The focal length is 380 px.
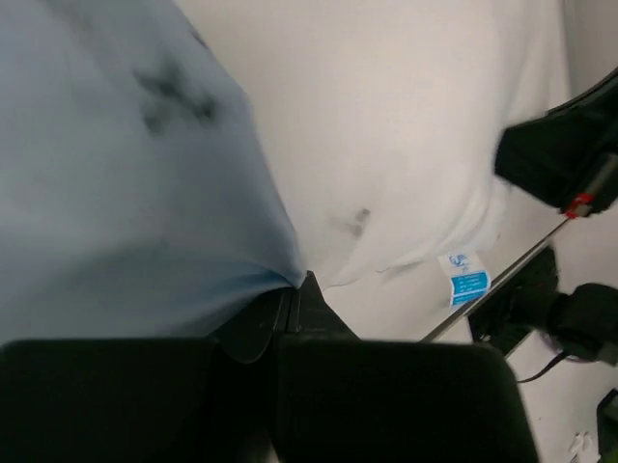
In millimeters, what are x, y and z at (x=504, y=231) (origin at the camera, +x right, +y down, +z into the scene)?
(266, -4, 513)

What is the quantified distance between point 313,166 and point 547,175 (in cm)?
16.9

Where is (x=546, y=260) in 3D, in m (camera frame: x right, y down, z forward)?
(0.356, 0.039, 0.565)

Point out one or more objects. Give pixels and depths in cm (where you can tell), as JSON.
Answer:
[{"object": "pillow", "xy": [385, 116]}, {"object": "blue cloth", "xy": [116, 174]}, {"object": "tag", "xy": [466, 279], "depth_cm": 48.8}]

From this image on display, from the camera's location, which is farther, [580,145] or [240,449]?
[580,145]

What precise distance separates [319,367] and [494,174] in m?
0.313

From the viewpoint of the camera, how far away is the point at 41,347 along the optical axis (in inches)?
1.34

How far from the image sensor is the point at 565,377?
0.679 m

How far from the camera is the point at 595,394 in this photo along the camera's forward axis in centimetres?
75.5

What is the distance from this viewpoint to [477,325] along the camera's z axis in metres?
0.516

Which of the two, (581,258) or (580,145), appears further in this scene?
(581,258)

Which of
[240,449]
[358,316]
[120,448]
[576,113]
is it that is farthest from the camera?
[358,316]

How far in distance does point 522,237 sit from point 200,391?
0.593 meters

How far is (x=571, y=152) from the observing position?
25.3cm

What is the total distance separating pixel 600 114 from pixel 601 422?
0.845 metres

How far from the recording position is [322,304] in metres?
0.104

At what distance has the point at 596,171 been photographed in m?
0.240

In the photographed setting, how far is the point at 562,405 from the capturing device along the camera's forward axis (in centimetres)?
69.3
